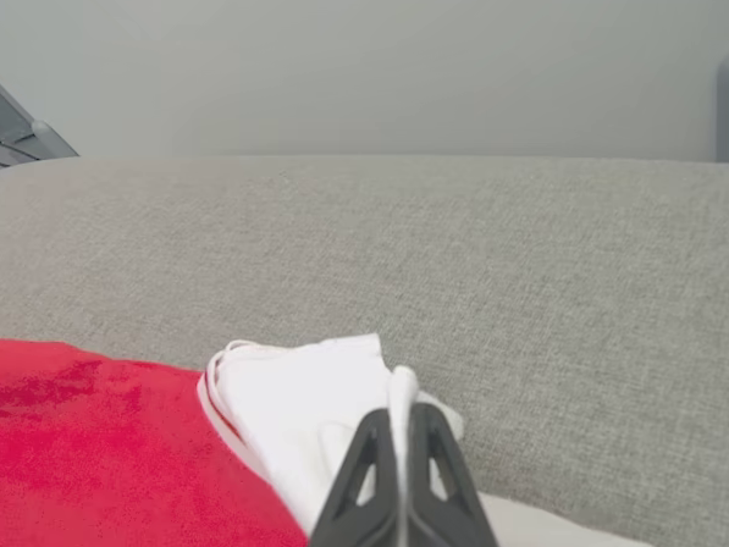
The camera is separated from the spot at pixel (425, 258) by 0.25 metres.
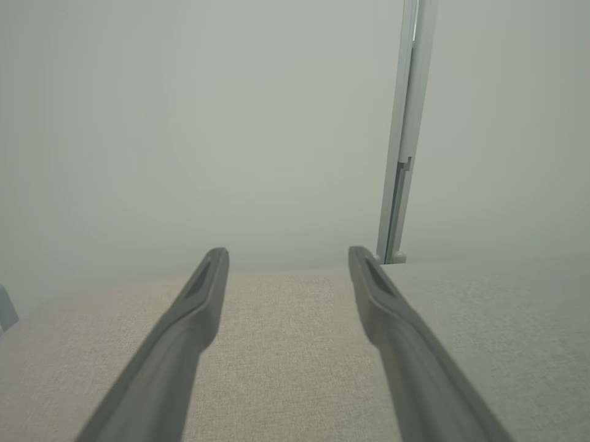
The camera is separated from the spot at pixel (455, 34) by 0.67 metres.
